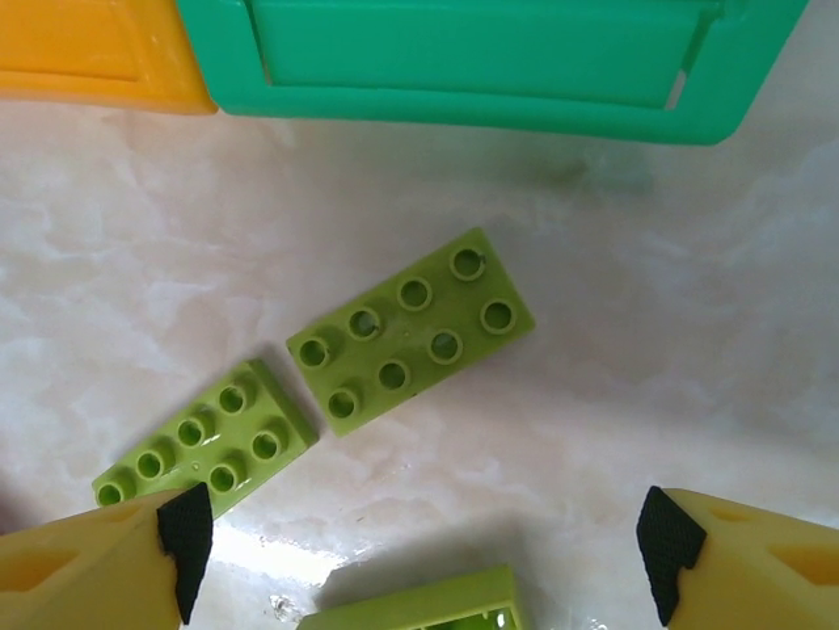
> Which way should the orange container @ (114, 53) slide to get farther from the centre of the photo, left or right?
Left.
> Where would you grab the green container @ (660, 71), its left or right side, to pull it in toward the middle of the image?
Left.
